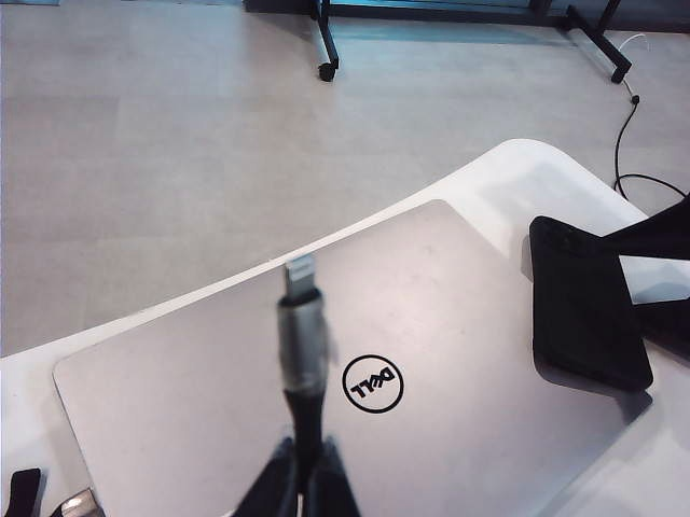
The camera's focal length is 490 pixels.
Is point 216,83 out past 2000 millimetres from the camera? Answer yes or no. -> No
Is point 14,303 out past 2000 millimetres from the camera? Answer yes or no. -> No
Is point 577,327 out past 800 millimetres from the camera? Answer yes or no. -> No
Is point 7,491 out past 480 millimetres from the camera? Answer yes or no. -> No
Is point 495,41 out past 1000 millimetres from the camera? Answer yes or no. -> Yes
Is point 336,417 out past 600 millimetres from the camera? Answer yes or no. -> No
